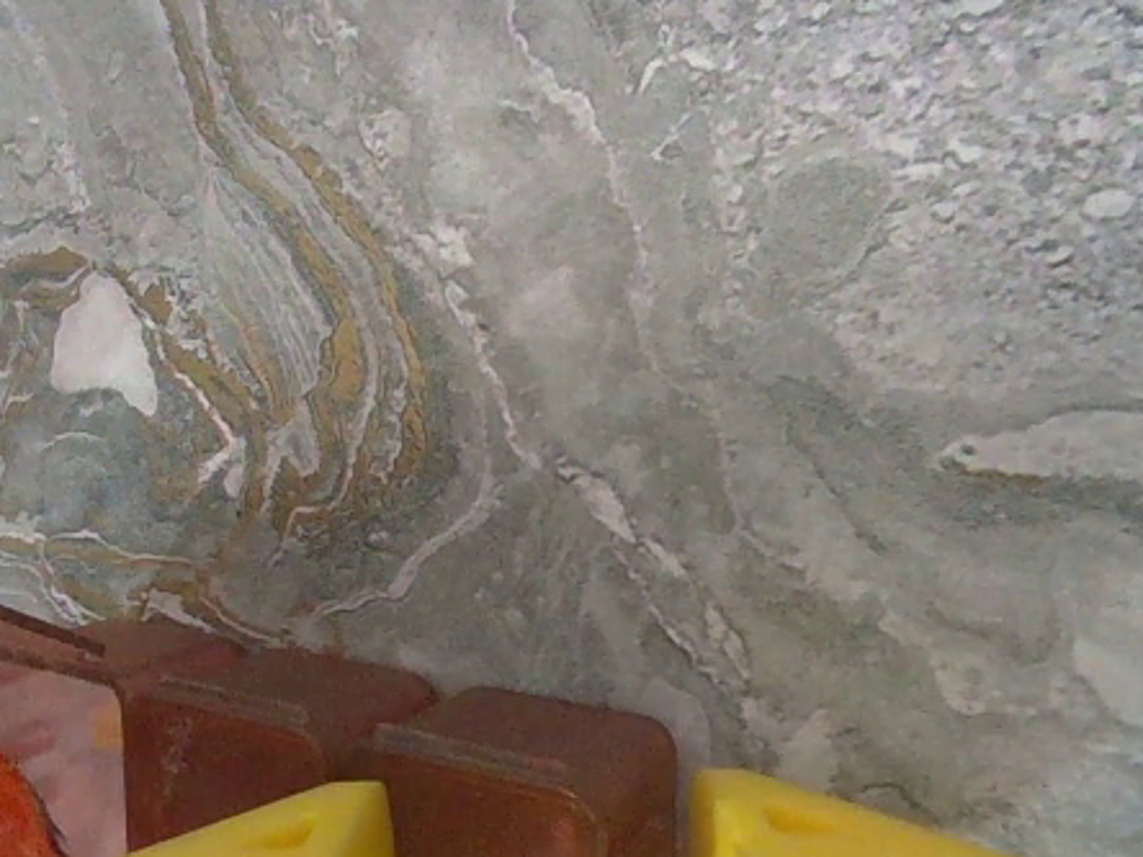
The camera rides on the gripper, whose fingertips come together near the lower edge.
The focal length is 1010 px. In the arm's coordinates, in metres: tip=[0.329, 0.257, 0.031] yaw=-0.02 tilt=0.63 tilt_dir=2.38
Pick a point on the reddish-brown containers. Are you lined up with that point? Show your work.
Reddish-brown containers: at (529, 804)
Going straight down, the gripper lands at: (542, 824)
Error right in the picture ≈ 0.001 m
Error up in the picture ≈ 0.004 m
Picture right, in the arm's axes = (cos(yaw), sin(yaw)) = (cos(-0.02), sin(-0.02)) = (1.000, -0.020)
Picture up, in the arm's axes = (-sin(yaw), cos(yaw)) = (0.020, 1.000)
Move = error right × picture right + error up × picture up = 0.001 × (1.000, -0.020) + 0.004 × (0.020, 1.000) = (0.001, 0.004) m
Goal = tip + move = (0.329, 0.257) + (0.001, 0.004) = (0.330, 0.261) m
Length of the move = √(0.001² + 0.004²) = 0.004 m
Lined up (within 0.02 m)? 0.004 < 0.02, so yes
